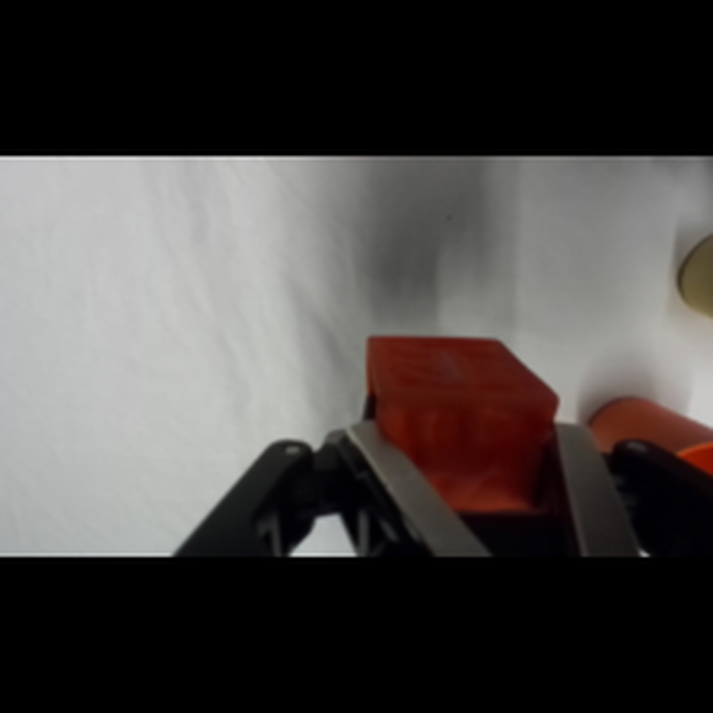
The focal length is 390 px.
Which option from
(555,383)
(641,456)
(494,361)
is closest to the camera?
(641,456)

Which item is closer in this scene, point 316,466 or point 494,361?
point 316,466

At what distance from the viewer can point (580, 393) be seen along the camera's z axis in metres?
0.294

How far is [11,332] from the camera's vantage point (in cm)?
30.4

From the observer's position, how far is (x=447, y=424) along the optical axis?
105mm

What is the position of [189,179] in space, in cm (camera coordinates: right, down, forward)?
(-11.4, -12.4, 26.1)

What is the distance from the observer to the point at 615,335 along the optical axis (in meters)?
0.279

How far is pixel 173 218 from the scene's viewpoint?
0.270m

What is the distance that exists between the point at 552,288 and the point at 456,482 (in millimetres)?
212

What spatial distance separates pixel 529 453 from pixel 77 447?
14.70 inches

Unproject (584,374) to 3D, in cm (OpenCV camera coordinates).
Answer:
(17.0, 1.0, 28.9)

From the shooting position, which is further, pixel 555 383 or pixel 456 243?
pixel 555 383

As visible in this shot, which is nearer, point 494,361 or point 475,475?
point 475,475

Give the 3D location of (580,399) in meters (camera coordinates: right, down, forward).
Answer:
(0.171, 0.029, 0.296)

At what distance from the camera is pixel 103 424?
1.073 ft

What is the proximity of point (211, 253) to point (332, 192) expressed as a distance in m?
0.096

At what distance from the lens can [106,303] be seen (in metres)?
0.293

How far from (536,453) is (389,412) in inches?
1.70

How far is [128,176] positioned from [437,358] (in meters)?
0.258

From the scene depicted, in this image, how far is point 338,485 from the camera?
10.8 cm

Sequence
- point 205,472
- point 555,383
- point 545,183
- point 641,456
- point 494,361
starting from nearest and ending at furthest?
1. point 641,456
2. point 494,361
3. point 545,183
4. point 555,383
5. point 205,472

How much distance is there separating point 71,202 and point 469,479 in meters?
0.318

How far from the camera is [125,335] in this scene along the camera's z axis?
300mm
